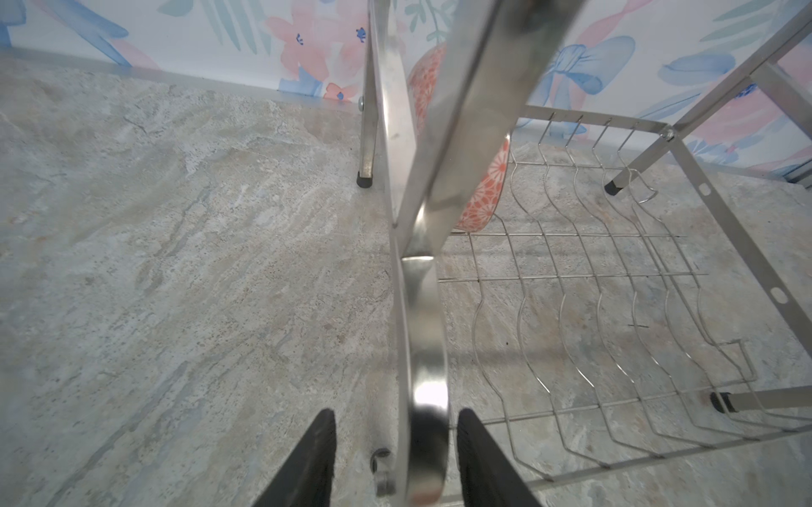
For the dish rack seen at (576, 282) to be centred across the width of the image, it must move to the left.
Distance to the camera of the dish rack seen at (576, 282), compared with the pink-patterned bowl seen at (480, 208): farther.
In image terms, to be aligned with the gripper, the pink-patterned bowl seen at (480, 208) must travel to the left.
